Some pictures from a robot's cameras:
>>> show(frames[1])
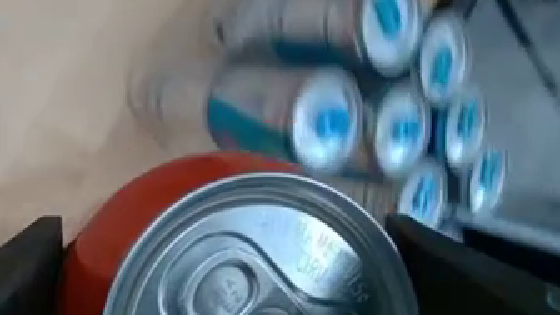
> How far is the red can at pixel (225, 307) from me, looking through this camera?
Roughly 8.2cm.
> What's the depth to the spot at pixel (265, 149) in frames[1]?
Roughly 28.1cm.
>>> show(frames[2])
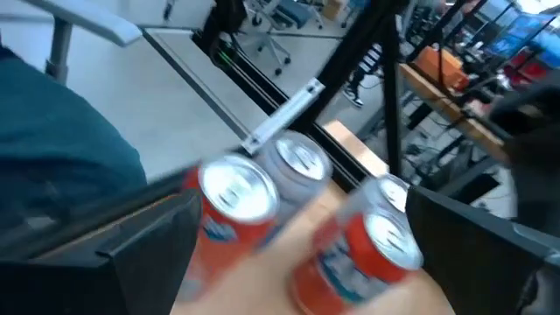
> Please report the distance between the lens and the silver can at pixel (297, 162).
Roughly 24.4cm.
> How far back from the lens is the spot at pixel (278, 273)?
Roughly 29.1cm.
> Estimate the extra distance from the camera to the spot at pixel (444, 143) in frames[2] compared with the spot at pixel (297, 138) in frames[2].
Roughly 214.6cm.
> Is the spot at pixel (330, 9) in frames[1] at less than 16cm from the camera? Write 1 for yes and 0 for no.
0
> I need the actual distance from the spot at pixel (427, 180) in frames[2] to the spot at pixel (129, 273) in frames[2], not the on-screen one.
Roughly 226.4cm.
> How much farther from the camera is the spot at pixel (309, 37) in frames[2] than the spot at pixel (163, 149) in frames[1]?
279.5cm.
